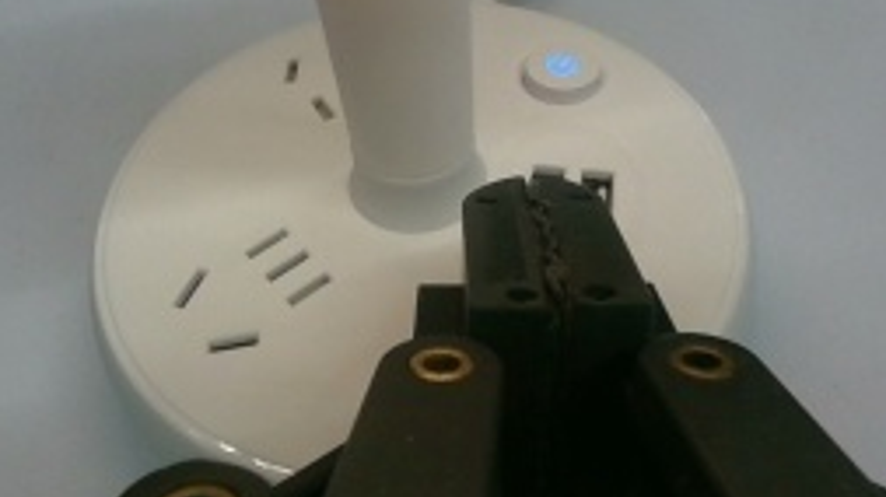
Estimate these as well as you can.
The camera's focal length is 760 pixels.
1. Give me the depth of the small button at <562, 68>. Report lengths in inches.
Approximately 6.0 inches.
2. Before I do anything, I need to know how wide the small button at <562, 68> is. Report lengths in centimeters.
Close to 1.5 centimeters.
